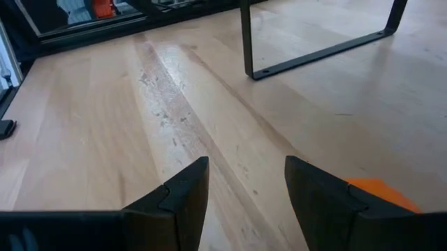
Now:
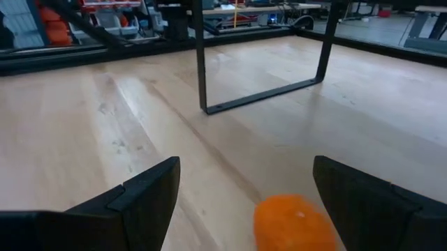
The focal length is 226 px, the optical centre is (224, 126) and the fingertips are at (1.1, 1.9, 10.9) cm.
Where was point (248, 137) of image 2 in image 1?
[302, 105]
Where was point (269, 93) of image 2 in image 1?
[326, 52]
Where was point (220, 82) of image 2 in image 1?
[265, 43]
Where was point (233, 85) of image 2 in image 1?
[281, 45]
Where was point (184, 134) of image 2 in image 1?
[229, 104]
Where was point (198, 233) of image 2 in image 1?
[248, 215]
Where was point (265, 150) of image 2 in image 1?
[323, 121]
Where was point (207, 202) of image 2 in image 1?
[257, 180]
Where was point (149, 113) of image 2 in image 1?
[191, 81]
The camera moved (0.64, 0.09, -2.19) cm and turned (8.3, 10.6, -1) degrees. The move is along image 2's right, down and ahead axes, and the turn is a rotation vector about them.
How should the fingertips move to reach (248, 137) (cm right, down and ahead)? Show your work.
Match in image 1: (302, 105)
Lens distortion: small
Corrected for the turn = (302, 105) rotated by (-8.3, -10.6, 1) degrees = (257, 139)
Disparity in x = 257 - 248 = 9 px, too small to triangulate
Depth ≈ 22.9 cm
Right of the camera = (x - centre x) * depth / focal length = (248 - 224) * 22.9 / 226 = 2.4 cm
Down from the camera = (y - centre y) * depth / focal length = (137 - 126) * 22.9 / 226 = 1.1 cm
Offset = (right, down, depth) - fingertips = (2.4, 1.1, 22.9) - (1.1, 1.9, 10.9) = (1.3, -0.8, 12.0) cm
Would the fingertips close on that exact spot? no
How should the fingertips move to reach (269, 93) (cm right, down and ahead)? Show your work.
Match in image 1: (326, 52)
Lens distortion: small
Corrected for the turn = (326, 52) rotated by (-8.3, -10.6, 1) degrees = (277, 92)
Disparity in x = 277 - 269 = 8 px, too small to triangulate
Depth ≈ 31.6 cm
Right of the camera = (x - centre x) * depth / focal length = (269 - 224) * 31.6 / 226 = 6.3 cm
Down from the camera = (y - centre y) * depth / focal length = (93 - 126) * 31.6 / 226 = -4.6 cm
Offset = (right, down, depth) - fingertips = (6.3, -4.6, 31.6) - (1.1, 1.9, 10.9) = (5.2, -6.5, 20.7) cm
Would the fingertips close on that exact spot? no
